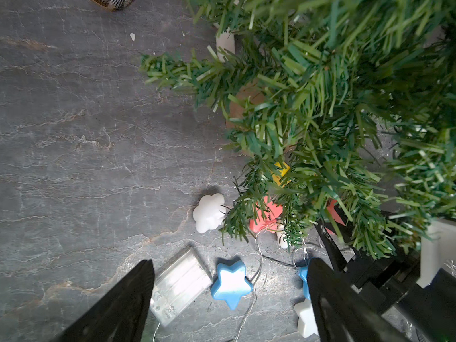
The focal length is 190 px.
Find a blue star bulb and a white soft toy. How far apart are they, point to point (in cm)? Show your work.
Blue star bulb: at (232, 285), depth ≈ 27.4 cm
White soft toy: at (209, 213), depth ≈ 25.6 cm
Offset across the image ≈ 10.6 cm
Depth offset = 27.4 - 25.6 = 1.8 cm
Distance = √(offset across the image² + depth offset²) = √(10.6² + 1.8²) = 10.8 cm
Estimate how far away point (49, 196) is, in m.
0.23
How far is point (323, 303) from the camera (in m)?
0.08
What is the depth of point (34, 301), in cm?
22.1
